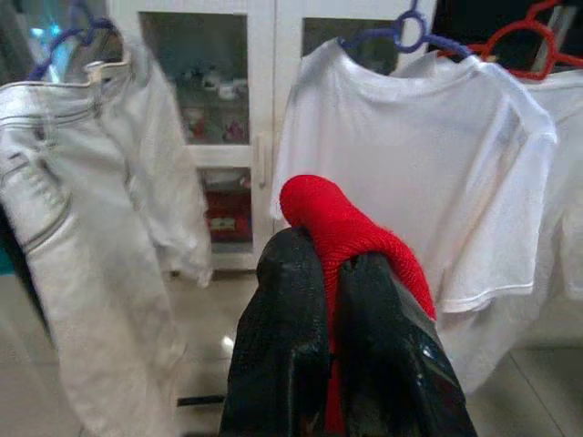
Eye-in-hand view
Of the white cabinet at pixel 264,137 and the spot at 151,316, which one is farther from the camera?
white cabinet at pixel 264,137

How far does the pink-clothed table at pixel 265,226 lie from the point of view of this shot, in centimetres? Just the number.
Pink-clothed table not found

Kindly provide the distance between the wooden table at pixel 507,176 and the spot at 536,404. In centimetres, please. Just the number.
Not in this picture

